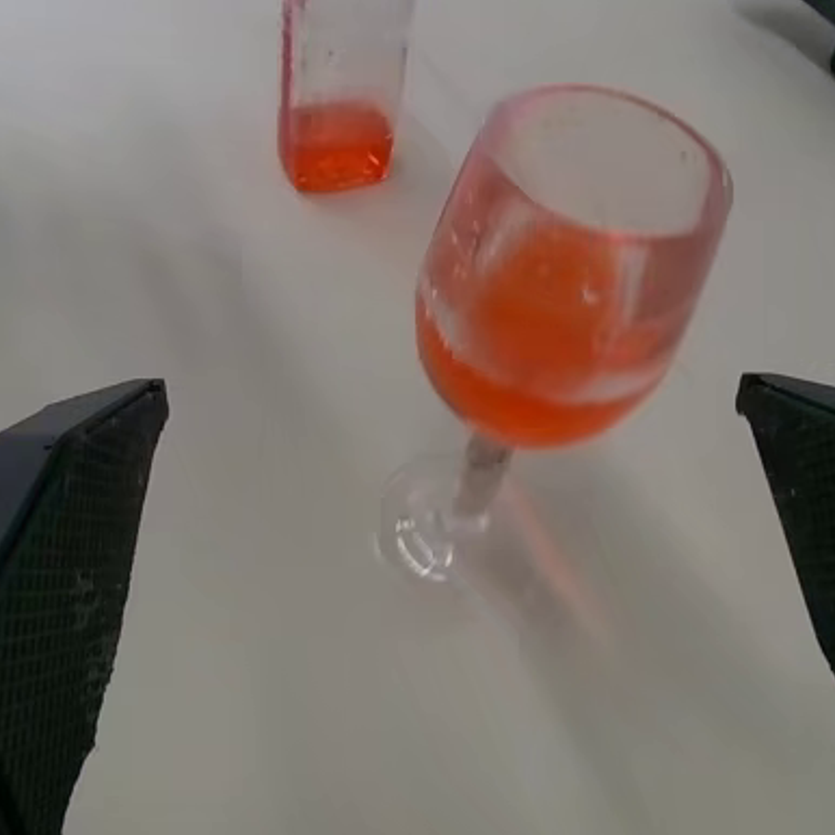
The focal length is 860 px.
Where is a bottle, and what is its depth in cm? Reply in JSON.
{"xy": [345, 24], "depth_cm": 37.0}
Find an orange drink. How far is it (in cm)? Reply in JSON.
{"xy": [537, 373], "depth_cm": 21.0}
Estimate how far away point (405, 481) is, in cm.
33.1
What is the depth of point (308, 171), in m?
0.43
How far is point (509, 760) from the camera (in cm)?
26.7
